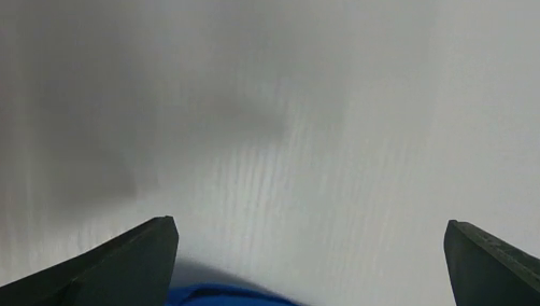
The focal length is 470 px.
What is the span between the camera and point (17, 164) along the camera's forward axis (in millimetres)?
148

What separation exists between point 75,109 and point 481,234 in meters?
0.126

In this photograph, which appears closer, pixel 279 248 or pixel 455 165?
pixel 279 248

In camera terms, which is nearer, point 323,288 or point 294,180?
point 294,180

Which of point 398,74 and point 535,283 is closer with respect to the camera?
point 535,283

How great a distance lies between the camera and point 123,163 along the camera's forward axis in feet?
0.529

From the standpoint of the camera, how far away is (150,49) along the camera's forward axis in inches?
6.06

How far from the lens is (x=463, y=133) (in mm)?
227

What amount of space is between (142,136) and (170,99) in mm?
15

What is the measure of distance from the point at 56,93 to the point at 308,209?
105 mm

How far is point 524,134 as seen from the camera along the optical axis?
24.9cm

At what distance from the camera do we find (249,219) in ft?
0.619

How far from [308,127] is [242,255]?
2.33 inches

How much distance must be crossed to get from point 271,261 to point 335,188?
0.042 metres

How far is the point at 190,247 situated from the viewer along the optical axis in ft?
0.595

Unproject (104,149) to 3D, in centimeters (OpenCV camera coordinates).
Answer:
(-5.3, -0.1, 15.8)

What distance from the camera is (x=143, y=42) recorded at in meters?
0.153

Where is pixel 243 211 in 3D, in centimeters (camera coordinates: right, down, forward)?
(-1.0, 2.3, 18.7)

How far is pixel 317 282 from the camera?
21.5 cm

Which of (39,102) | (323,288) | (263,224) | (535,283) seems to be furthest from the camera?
(323,288)

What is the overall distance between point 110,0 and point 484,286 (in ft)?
0.433

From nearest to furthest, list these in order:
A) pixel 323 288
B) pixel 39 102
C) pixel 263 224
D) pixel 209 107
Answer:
1. pixel 39 102
2. pixel 209 107
3. pixel 263 224
4. pixel 323 288

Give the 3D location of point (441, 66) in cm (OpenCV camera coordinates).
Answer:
(7.9, -4.0, 20.8)
